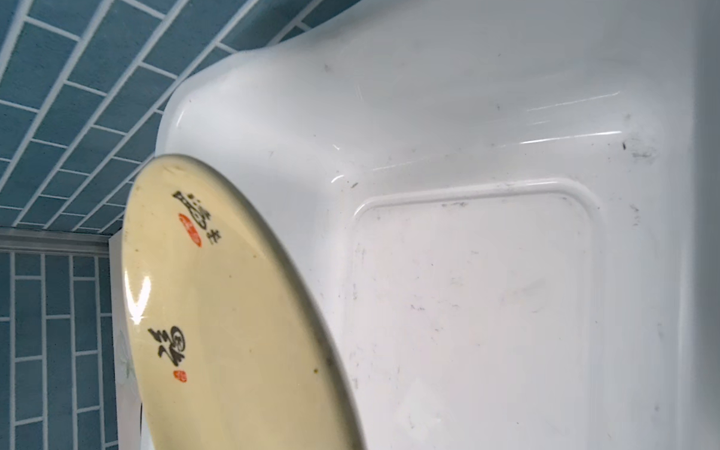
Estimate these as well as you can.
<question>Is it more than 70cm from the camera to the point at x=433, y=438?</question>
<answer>No</answer>
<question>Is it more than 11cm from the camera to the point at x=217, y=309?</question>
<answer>Yes</answer>
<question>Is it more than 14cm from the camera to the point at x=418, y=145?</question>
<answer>Yes</answer>
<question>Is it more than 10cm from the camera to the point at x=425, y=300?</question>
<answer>Yes</answer>
